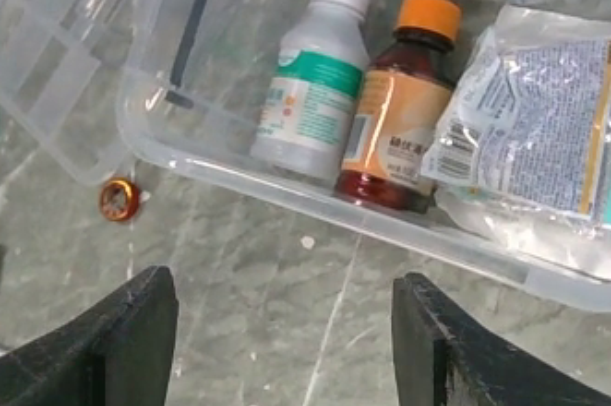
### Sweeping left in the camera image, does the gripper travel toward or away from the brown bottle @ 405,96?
Away from

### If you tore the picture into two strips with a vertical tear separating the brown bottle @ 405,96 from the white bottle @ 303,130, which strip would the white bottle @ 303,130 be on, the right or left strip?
Left

